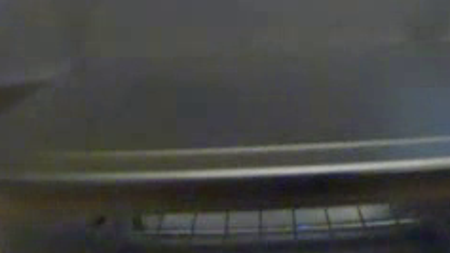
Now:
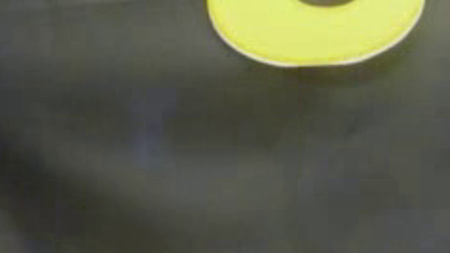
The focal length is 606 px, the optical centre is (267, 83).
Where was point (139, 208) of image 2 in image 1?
out of view
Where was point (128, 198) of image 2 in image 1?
out of view
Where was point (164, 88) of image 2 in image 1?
out of view
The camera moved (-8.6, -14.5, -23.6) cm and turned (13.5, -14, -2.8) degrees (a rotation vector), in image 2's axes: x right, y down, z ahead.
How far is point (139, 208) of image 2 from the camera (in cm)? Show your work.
Match in image 1: out of view, so can't triangulate
Depth ≈ 83.2 cm
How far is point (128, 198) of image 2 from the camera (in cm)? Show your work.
Match in image 1: out of view, so can't triangulate
Depth ≈ 83.4 cm
